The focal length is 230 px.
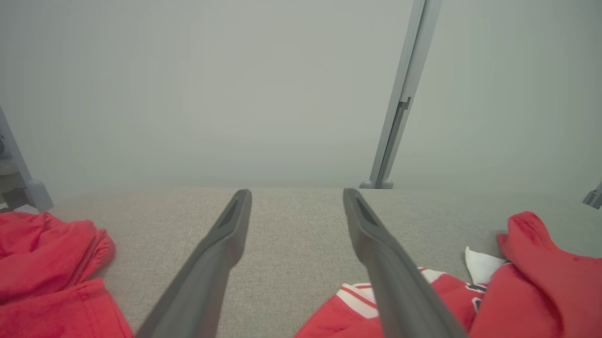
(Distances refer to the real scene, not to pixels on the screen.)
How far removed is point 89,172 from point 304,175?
58.0 centimetres

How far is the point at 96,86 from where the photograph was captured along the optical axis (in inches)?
19.83

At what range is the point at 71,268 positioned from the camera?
7.16 inches

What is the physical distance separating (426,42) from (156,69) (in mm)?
654

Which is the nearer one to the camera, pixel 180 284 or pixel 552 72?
pixel 180 284

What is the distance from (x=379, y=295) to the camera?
68mm

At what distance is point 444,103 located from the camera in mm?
651

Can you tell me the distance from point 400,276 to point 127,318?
22.5 cm

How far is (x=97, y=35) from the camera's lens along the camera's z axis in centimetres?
46.1

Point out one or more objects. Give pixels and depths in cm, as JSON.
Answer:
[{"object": "garment", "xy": [541, 282], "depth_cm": 18.5}, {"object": "grey metal post", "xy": [400, 94], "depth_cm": 62.7}]

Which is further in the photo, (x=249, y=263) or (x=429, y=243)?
(x=429, y=243)

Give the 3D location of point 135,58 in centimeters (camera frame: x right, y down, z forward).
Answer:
(-36.4, -26.6, 49.3)

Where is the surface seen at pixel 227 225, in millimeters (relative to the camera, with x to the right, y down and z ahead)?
(-26, 17, 83)

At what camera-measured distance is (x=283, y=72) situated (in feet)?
1.82

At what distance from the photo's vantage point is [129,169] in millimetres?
603

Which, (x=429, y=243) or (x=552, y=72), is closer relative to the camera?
(x=429, y=243)

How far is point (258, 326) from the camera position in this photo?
0.19 metres

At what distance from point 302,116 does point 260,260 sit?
0.45 meters
